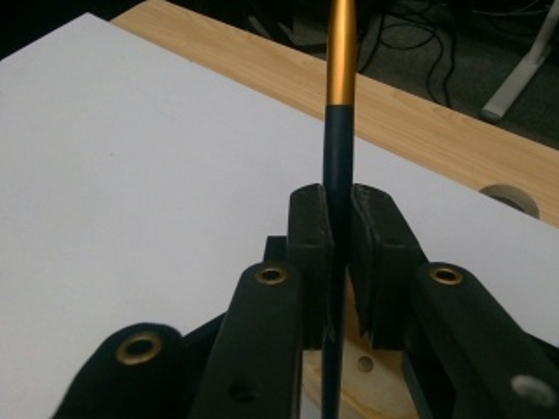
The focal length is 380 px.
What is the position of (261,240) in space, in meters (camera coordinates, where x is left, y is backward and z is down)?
(0.013, -0.284, 0.023)

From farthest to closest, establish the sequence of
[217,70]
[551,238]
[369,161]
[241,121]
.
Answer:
[217,70] → [241,121] → [369,161] → [551,238]

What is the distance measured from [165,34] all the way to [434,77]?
1.224m

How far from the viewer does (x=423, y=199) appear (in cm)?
28.5

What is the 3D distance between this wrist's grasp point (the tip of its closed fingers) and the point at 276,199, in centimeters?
19.4

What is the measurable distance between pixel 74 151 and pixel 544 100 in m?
1.511

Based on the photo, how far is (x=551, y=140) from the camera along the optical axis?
46.87 inches

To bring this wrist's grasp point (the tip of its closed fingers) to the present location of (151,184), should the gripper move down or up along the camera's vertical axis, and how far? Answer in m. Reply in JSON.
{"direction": "up", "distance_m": 0.028}

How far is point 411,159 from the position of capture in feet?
1.103

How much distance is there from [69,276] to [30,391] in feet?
0.253

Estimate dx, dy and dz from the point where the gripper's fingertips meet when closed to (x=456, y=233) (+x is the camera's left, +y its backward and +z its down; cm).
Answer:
(-11.1, -15.4, 1.1)

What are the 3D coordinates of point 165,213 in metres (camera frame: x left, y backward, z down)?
(0.091, -0.310, 0.003)

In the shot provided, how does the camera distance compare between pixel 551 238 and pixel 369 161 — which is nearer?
pixel 551 238

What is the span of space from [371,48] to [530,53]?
60.4 cm

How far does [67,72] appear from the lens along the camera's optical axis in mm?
439

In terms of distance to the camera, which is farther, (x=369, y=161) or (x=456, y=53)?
(x=456, y=53)

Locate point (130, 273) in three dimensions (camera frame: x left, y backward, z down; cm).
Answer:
(10.8, -28.3, 4.6)

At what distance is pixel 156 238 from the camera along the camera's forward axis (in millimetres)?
298

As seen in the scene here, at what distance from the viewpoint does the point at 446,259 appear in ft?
0.836

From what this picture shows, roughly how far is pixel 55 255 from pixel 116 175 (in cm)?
8.2

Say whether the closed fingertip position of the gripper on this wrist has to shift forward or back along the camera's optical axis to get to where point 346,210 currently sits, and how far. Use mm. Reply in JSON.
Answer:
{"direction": "back", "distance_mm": 23}

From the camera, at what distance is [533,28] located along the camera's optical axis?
1.526m

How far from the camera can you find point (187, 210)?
309 mm

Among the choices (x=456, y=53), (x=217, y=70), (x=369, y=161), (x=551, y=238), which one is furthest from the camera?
(x=456, y=53)

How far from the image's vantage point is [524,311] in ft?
0.746

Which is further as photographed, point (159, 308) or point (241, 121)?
point (241, 121)

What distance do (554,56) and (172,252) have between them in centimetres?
174.6
